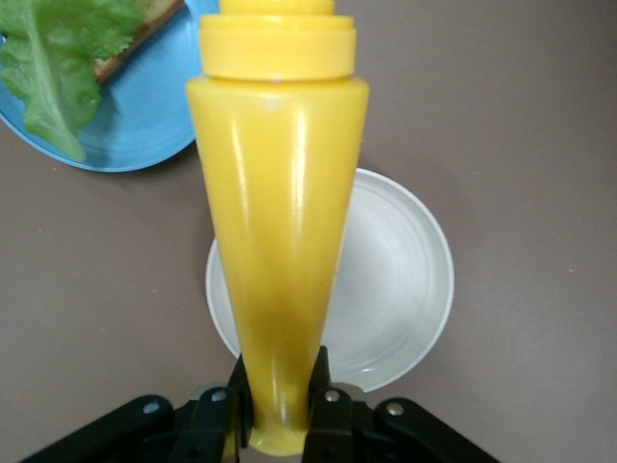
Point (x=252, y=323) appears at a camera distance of 0.10 metres.
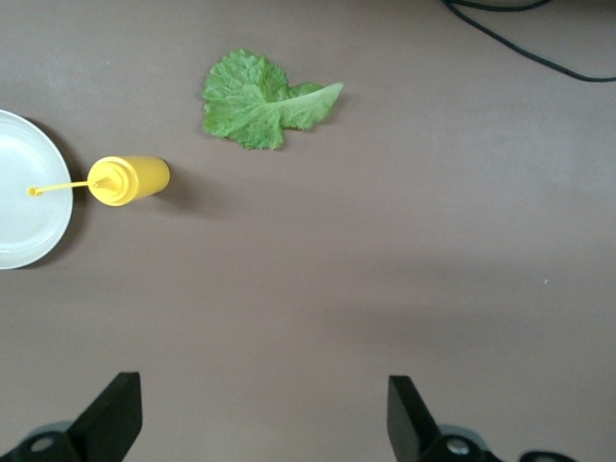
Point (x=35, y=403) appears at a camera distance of 0.58 metres.
